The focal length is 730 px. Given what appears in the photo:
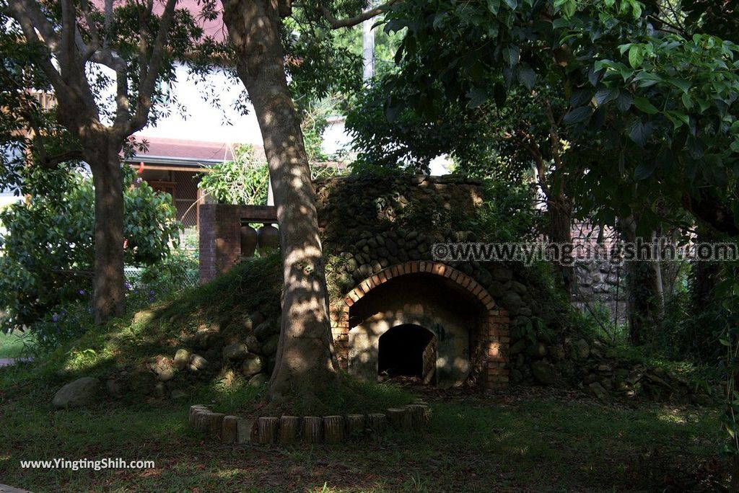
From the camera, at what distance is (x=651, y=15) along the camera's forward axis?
480 cm

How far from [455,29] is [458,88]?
46 centimetres

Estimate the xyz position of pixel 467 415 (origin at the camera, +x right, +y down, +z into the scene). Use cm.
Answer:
(106, 183, 786)

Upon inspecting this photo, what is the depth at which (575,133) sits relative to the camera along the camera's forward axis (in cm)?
393

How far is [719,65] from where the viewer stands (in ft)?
11.7

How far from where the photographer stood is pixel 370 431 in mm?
6582

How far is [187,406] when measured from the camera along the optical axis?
8109 mm

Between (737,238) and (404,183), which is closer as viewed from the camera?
(737,238)

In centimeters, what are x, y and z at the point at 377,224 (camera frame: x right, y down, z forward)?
(11, -30, 977)

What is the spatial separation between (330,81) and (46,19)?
4056mm

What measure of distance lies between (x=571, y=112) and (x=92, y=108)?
759 cm

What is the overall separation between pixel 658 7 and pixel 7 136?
8576mm

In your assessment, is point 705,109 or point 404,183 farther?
point 404,183

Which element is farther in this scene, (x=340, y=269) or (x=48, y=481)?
(x=340, y=269)

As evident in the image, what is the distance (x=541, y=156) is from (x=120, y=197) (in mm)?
7149

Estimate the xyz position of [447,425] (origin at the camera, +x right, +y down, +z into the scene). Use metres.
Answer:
(0.77, 1.78, 7.23)

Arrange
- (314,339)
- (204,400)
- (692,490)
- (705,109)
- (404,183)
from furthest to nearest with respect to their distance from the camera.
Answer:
(404,183) → (204,400) → (314,339) → (692,490) → (705,109)

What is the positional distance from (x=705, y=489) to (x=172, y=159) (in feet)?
50.5

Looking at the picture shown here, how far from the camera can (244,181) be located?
17484 millimetres

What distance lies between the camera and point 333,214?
983 cm

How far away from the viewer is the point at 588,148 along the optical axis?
5.59 metres

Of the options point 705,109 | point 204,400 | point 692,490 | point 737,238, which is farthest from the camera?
point 204,400

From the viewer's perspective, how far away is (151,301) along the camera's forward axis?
1230 cm
